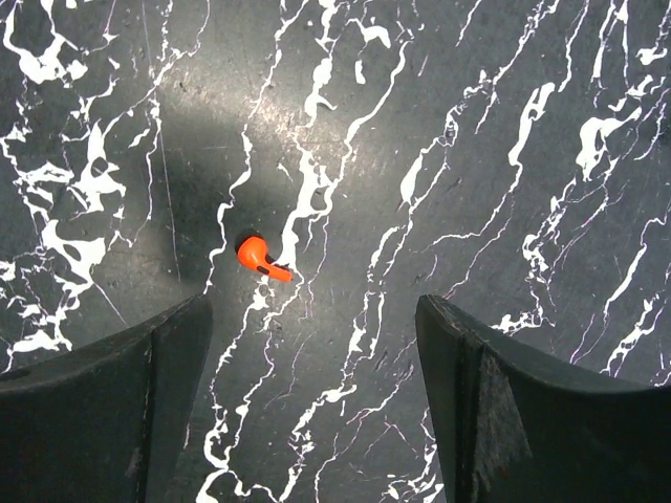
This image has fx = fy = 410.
Looking through the camera, the point at (509, 307) is about 11.1 inches away.
The distance of the point at (113, 159) from the point at (259, 453) is about 7.4 inches.
Seen from the camera, the point at (259, 453) lies at a depth of 10.1 inches.
Measured from the camera, the point at (113, 159) is 7.5 inches away.
